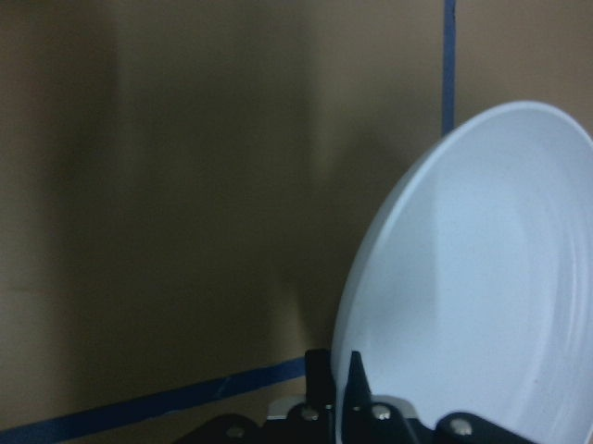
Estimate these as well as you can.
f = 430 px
1. In this picture, how far from the camera is point column 385, row 188?
a: 22.5 centimetres
b: 103.8 centimetres
c: 37.4 centimetres
d: 62.3 centimetres
a: 22.5 centimetres
2. How far away does point column 186, row 232 sit from the point where this was shot?
a: 37.2 centimetres
b: 17.7 centimetres
c: 164.4 centimetres
d: 78.2 centimetres
b: 17.7 centimetres
3. the depth at point column 417, row 83?
a: 99.7 centimetres
b: 48.0 centimetres
c: 23.1 centimetres
d: 11.1 centimetres
c: 23.1 centimetres
4. Figure out whether point column 548, row 121 or point column 23, row 167 is nearer the camera.
a: point column 548, row 121
b: point column 23, row 167
b: point column 23, row 167
5. Does the camera see point column 383, row 392 at a greater distance than point column 513, row 368?
a: Yes
b: No
b: No
6. What's the spatial distance between point column 513, row 368 and point column 23, row 167?
a: 6.8 centimetres
b: 25.9 centimetres
c: 13.3 centimetres
d: 50.7 centimetres
b: 25.9 centimetres
7. Please compute the straight-line distance between point column 186, row 232 and point column 383, row 392.
a: 2.5 centimetres
b: 11.5 centimetres
c: 1.2 centimetres
d: 5.4 centimetres
b: 11.5 centimetres
8. How far off is point column 548, row 121 from point column 417, row 83?
a: 6.8 centimetres
b: 4.7 centimetres
a: 6.8 centimetres
